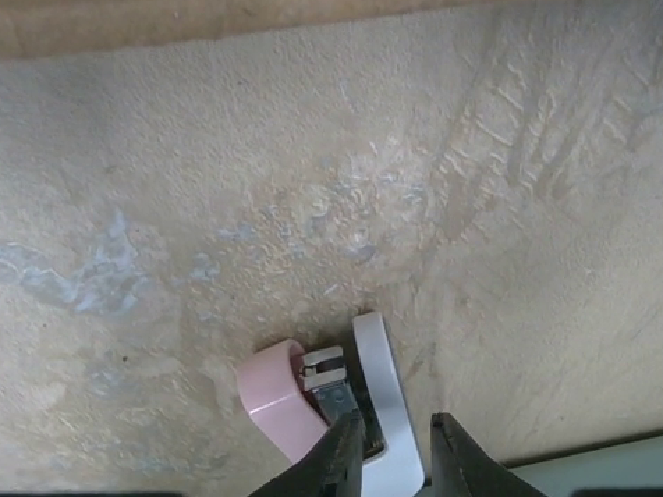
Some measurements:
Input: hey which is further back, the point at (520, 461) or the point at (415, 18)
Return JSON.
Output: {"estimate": "point at (520, 461)"}
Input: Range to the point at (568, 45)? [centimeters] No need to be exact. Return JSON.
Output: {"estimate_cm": 13}
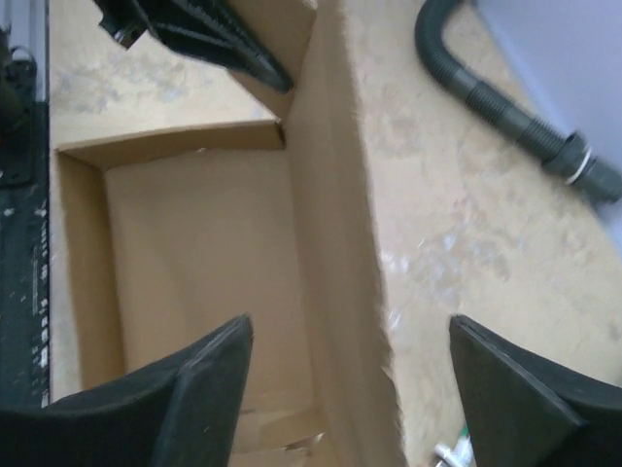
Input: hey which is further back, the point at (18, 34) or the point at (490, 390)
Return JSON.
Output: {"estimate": "point at (18, 34)"}
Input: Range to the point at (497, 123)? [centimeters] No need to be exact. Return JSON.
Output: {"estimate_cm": 61}
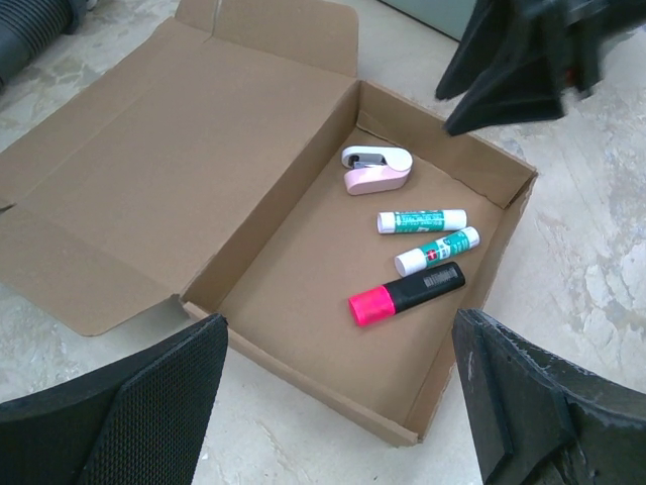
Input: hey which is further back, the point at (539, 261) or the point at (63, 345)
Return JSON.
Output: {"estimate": "point at (539, 261)"}
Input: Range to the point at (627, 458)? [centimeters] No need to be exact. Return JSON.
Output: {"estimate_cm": 6}
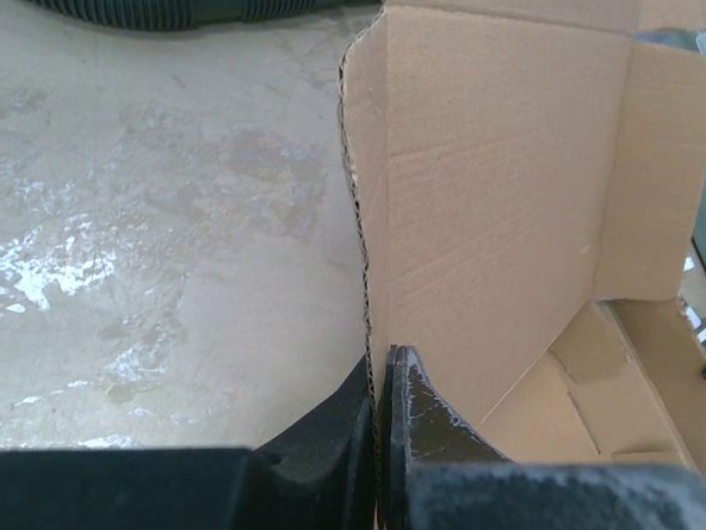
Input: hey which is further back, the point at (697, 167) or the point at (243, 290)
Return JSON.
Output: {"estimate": "point at (243, 290)"}
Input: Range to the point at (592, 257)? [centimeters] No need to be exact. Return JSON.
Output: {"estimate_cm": 30}
